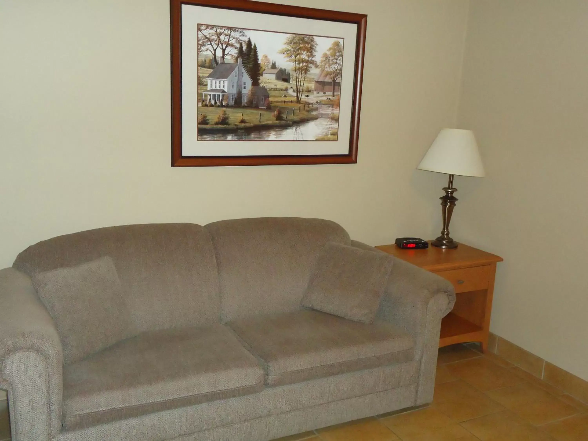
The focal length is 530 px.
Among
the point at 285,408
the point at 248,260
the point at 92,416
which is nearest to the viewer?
the point at 92,416

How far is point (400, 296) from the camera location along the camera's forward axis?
2.63 metres

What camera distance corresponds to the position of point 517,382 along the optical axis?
3045mm

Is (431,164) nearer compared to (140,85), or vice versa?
(140,85)

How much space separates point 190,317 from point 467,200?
6.82 ft

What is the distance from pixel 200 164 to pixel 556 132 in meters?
2.00

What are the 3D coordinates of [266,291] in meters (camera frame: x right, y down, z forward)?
(-0.15, 0.37, 2.74)

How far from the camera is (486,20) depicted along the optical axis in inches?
133

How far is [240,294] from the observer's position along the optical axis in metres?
2.69

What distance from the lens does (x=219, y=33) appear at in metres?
2.79

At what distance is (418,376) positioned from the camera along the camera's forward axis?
8.54 ft

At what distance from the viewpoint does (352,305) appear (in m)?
2.64

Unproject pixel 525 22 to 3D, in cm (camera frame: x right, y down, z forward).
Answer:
(138, -117, 312)

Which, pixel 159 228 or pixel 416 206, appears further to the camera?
pixel 416 206

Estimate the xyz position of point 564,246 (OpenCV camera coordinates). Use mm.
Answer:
(1520, 148, 2955)

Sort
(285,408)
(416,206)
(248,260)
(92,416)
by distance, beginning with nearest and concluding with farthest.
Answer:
(92,416)
(285,408)
(248,260)
(416,206)

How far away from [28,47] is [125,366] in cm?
152

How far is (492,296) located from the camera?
3.36 metres

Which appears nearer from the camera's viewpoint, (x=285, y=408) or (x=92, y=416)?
(x=92, y=416)

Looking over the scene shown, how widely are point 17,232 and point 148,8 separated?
4.19 feet

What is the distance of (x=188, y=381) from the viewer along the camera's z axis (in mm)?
2055

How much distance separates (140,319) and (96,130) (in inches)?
38.0

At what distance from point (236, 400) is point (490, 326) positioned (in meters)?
2.01
